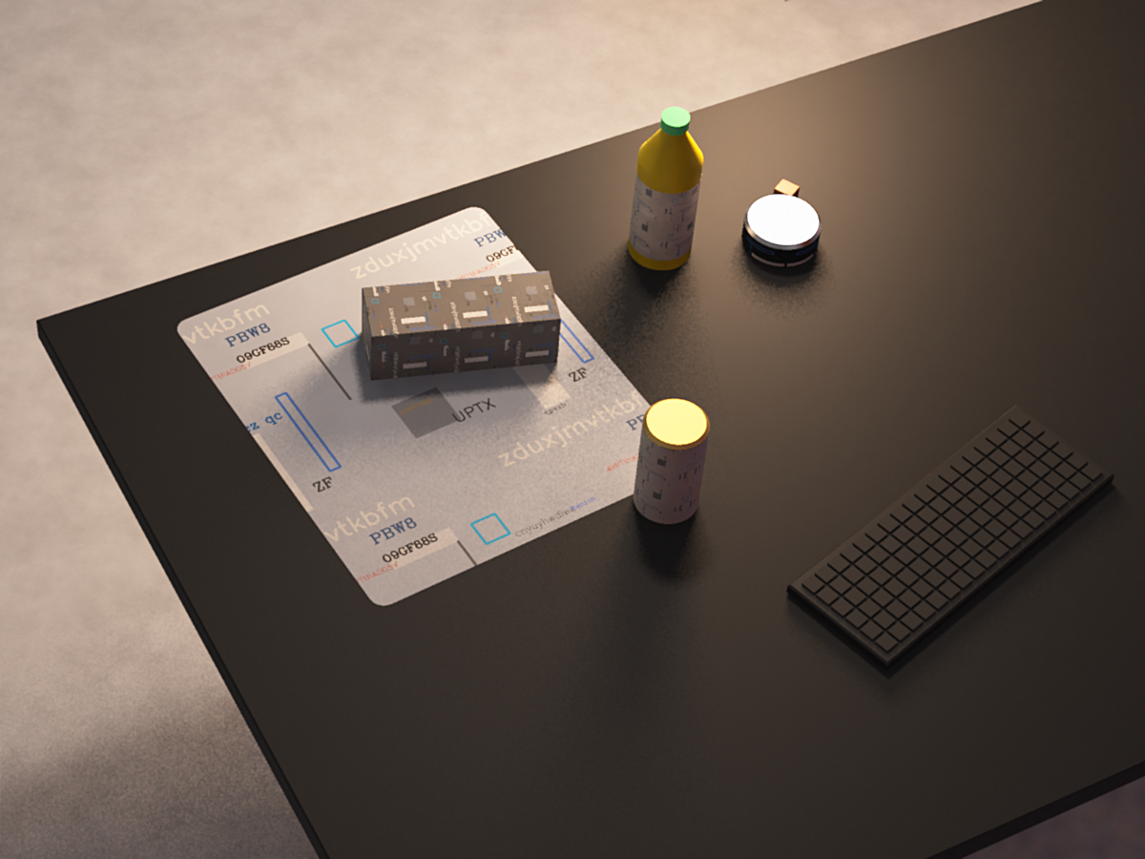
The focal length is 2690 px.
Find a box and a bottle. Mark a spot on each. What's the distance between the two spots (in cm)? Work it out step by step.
Box: at (460, 324), depth ≈ 275.8 cm
Bottle: at (666, 195), depth ≈ 283.8 cm
Offset across the image ≈ 25.6 cm
Depth offset = 283.8 - 275.8 = 8.0 cm
Total distance = √(offset across the image² + depth offset²) = √(25.6² + 8.0²) = 26.8 cm
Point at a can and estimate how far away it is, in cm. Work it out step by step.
Location: (780, 231)
Edge pixels: (744, 224), (819, 237)
Apparent size = √((819 - 744)² + (237 - 224)²) = 76 px
Physical size ≈ 8.3 cm
Depth = focal length × physical size / apparent size = 2690 × 8.3 / 76 = 293.8 cm
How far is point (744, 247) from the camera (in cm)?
294.9
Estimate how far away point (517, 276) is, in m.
2.809
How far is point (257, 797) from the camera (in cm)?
315.5
